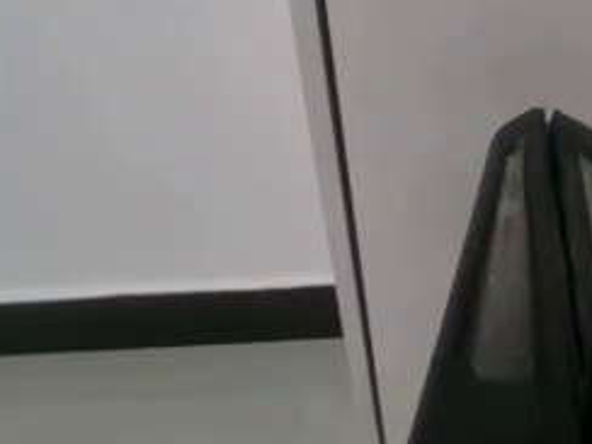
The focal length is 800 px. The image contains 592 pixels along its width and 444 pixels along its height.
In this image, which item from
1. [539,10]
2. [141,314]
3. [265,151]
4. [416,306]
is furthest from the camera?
[141,314]

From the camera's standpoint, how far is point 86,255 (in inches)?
27.90

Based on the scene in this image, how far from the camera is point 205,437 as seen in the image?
0.697m

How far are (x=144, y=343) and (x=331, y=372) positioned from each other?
16.8 cm

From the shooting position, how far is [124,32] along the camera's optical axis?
1.852ft

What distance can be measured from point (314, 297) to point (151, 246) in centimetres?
13.8

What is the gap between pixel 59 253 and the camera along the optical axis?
0.709 metres

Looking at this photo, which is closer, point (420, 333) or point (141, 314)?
point (420, 333)

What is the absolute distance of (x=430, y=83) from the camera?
0.860ft

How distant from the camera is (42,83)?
60.1 centimetres

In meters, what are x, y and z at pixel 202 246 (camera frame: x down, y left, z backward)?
(0.019, 0.072, -0.690)

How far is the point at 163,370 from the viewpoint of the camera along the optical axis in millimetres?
750

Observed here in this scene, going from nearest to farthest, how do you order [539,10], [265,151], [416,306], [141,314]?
1. [539,10]
2. [416,306]
3. [265,151]
4. [141,314]

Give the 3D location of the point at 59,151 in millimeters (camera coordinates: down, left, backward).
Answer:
(-53, 168, -639)

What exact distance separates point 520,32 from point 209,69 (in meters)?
0.355

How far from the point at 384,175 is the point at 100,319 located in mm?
504

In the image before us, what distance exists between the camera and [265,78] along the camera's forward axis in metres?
0.574

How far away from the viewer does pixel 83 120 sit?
618 millimetres

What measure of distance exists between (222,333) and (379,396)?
37.7 centimetres

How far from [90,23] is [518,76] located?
1.236 ft

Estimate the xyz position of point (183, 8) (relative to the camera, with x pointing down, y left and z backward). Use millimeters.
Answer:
(-140, 71, -546)

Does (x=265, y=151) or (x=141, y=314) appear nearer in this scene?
(x=265, y=151)

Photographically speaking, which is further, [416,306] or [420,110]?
[416,306]
